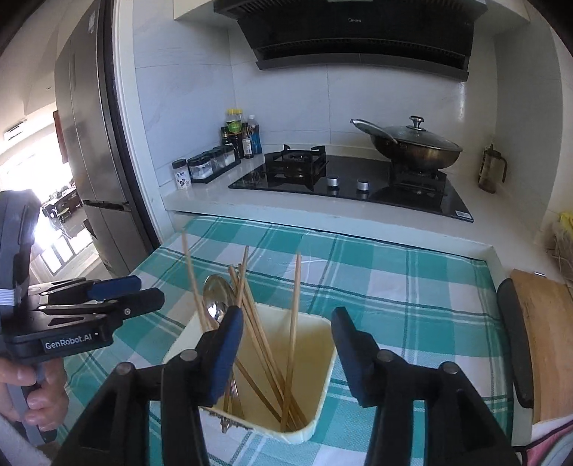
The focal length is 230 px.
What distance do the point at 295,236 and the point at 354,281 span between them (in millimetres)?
193

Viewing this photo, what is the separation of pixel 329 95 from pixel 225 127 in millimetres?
493

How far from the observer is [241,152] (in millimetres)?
1044

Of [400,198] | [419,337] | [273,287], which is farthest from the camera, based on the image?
[400,198]

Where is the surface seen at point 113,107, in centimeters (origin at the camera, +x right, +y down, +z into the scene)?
(-57.3, -43.2, 51.6)

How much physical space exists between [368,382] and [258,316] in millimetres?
193

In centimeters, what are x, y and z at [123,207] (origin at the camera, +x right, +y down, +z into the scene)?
(-72.0, -12.6, 82.5)

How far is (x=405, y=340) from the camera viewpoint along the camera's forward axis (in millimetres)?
306

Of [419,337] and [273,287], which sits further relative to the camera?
[273,287]

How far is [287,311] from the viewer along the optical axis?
0.783 ft

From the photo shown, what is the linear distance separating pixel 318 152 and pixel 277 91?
16.71 inches

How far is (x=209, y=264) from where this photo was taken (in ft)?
1.674

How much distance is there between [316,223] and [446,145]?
470 mm

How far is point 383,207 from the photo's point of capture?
0.559m

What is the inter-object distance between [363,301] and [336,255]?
136 mm

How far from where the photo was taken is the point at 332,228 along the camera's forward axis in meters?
0.555

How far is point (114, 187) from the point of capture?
77.6 centimetres

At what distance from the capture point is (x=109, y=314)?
4.56 inches

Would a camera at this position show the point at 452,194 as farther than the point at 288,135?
No

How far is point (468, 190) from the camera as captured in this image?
25.55 inches

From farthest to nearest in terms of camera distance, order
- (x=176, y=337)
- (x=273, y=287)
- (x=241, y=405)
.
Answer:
1. (x=273, y=287)
2. (x=176, y=337)
3. (x=241, y=405)

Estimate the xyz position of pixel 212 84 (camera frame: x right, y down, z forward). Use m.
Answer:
(-0.334, -0.689, 0.861)
